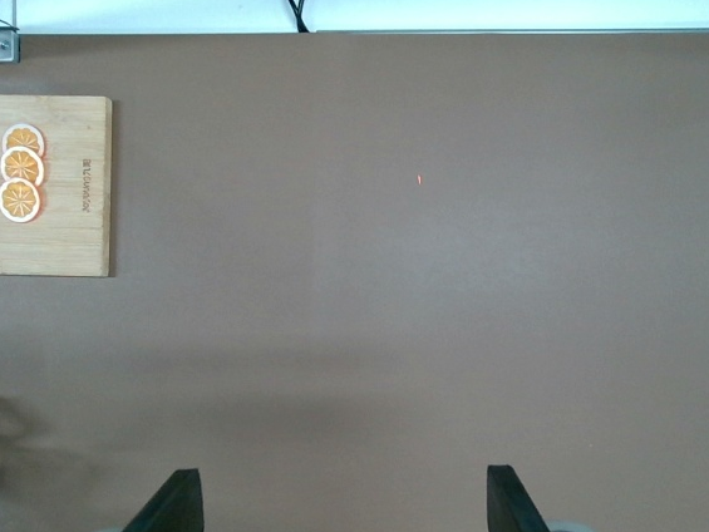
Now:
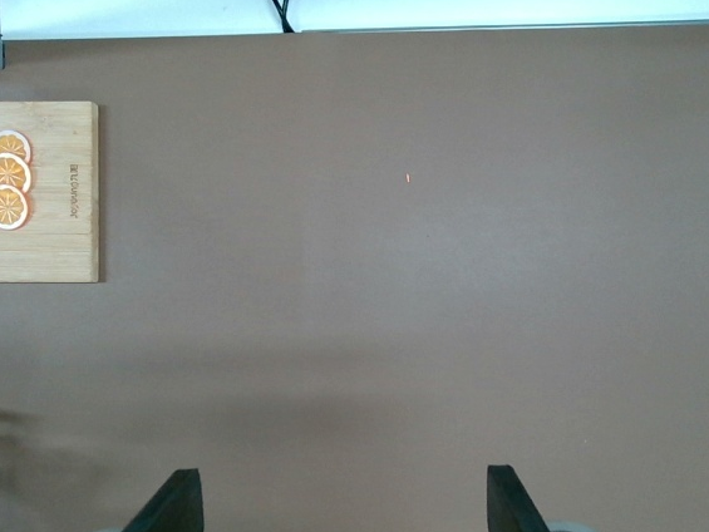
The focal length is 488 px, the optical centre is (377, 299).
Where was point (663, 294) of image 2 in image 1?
[670, 299]
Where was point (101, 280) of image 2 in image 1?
[110, 274]
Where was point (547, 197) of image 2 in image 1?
[557, 201]
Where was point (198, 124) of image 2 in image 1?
[212, 122]
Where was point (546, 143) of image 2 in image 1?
[557, 148]
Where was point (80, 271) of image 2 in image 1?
[91, 265]
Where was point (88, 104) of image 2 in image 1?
[102, 99]
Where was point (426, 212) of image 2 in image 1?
[436, 214]
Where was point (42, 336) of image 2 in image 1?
[50, 330]
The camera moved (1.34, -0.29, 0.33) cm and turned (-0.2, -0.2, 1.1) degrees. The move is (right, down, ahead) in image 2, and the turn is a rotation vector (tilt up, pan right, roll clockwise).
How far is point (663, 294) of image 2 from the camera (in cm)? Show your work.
Same point in image 1: (670, 299)
Lens distortion: small
Corrected for the turn = (670, 299) rotated by (0.2, 0.2, -1.1) degrees = (672, 292)
Shift in x = 672 - 663 = 9 px, too small to triangulate
Depth by eye ≈ 61.9 cm
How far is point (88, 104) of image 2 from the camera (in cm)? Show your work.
Same point in image 1: (102, 99)
Lens distortion: small
Corrected for the turn = (102, 99) rotated by (0.2, 0.2, -1.1) degrees = (100, 103)
Shift in x = 100 - 88 = 12 px
Pixels from centre = 100 - 377 = -277 px
Depth = (focal length · move right - pixels from centre · move ahead) / shift = (488 · 1.34 - (-277) · 0.33) / 12 = (653.92 - (-91.41)) / 12 = 745.33 / 12 = 62.1 cm
